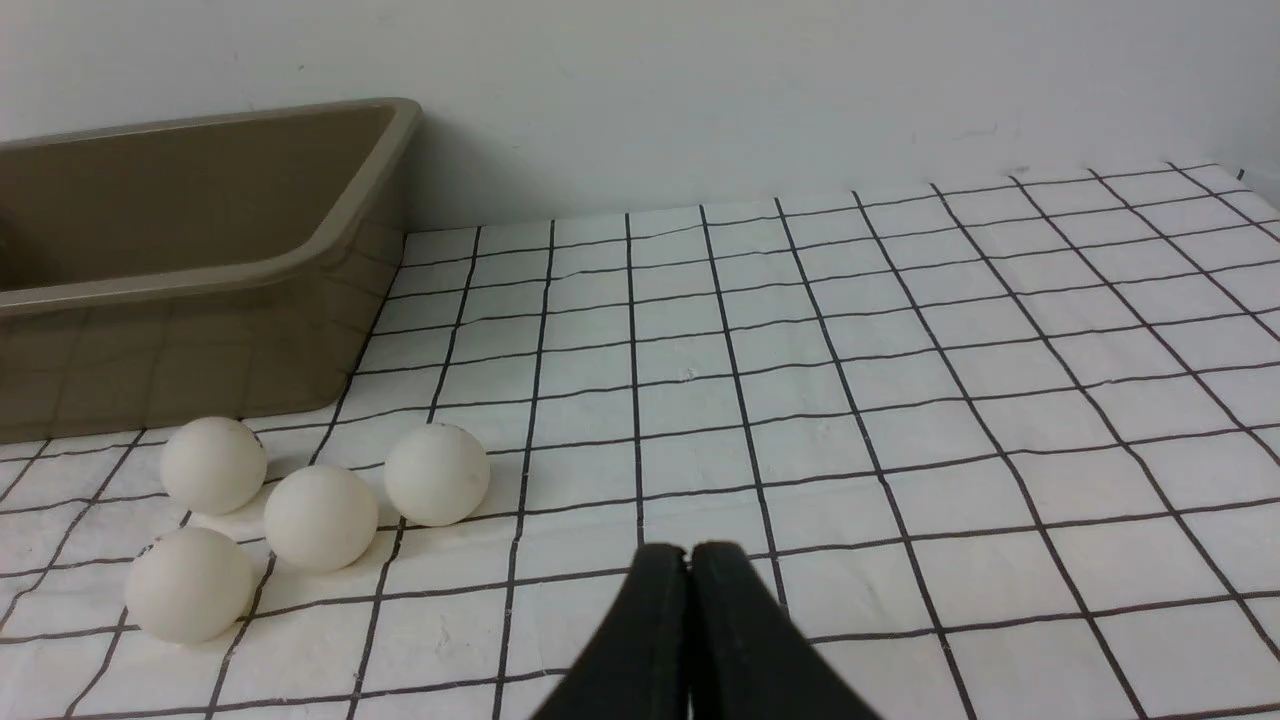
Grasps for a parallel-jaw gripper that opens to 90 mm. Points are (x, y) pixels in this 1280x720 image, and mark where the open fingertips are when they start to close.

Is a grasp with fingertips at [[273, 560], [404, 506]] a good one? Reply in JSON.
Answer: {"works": false, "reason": "blocked"}

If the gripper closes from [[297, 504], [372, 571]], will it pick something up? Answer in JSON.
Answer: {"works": true}

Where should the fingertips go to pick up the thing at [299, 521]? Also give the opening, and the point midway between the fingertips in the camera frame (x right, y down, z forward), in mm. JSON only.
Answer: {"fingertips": [[286, 611], [379, 468]], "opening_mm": 77, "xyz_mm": [-125, 61, 353]}

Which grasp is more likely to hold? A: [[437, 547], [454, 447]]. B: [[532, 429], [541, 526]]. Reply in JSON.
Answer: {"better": "A", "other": "misses"}

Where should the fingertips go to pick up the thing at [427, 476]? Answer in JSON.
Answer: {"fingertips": [[398, 559], [511, 440]]}

